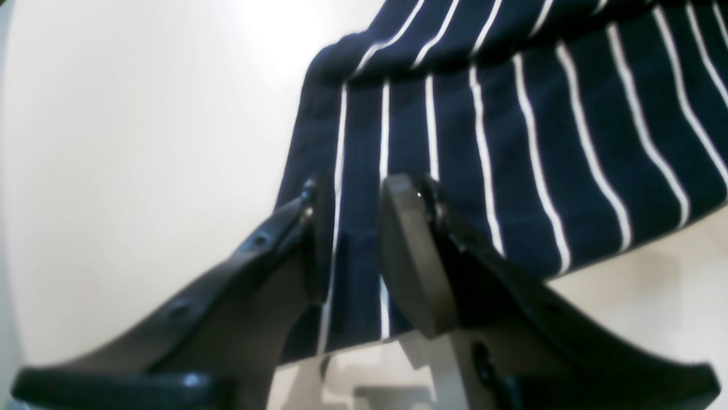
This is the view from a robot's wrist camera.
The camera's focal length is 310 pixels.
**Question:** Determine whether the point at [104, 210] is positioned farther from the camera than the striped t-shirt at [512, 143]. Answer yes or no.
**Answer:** Yes.

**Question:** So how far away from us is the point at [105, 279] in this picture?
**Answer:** Roughly 0.162 m.

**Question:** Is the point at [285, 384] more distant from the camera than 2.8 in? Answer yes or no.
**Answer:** Yes.

